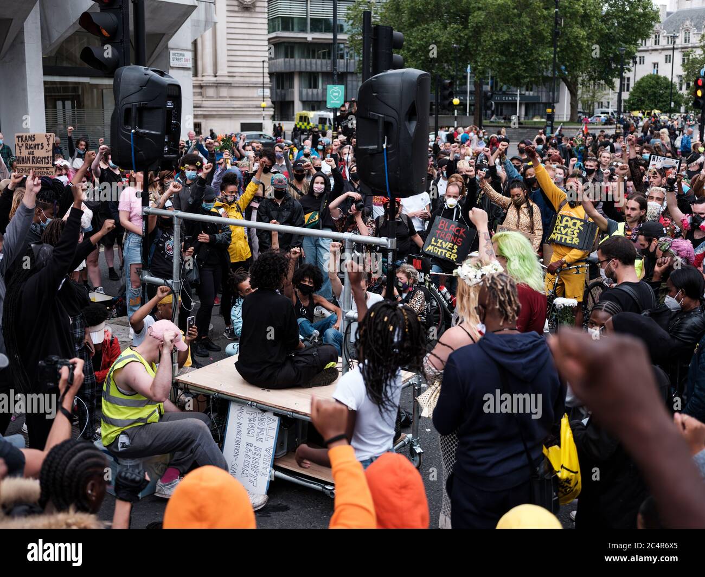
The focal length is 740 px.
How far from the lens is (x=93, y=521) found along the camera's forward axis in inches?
108

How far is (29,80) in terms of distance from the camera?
76.7 feet

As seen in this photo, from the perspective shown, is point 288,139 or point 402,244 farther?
point 288,139

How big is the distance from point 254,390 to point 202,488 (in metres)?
3.11

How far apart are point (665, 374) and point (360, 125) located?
271 centimetres

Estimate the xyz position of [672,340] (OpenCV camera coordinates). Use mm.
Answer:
(2173, 356, 5047)

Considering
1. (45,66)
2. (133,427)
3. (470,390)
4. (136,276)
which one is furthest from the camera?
(45,66)

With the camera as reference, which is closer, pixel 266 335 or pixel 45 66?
pixel 266 335

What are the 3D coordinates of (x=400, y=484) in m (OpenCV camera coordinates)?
(0.19, 0.77, 2.91)

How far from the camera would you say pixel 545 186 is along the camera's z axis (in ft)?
29.6

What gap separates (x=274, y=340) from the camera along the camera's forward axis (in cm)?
564

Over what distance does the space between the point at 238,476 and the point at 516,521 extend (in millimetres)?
3380

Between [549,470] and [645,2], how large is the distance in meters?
75.2

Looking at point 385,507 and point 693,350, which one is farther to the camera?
point 693,350

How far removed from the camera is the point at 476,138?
83.9 feet

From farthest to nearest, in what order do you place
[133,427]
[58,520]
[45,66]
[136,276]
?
[45,66], [136,276], [133,427], [58,520]

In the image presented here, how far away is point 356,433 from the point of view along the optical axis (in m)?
4.05

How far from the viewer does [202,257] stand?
907cm

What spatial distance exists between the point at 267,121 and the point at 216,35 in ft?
22.2

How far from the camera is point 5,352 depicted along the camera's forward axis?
18.3 feet

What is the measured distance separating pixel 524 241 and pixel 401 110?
4.27 ft

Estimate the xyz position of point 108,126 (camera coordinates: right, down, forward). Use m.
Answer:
(-9.43, -6.27, 28.67)

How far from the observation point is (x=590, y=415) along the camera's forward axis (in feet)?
14.6
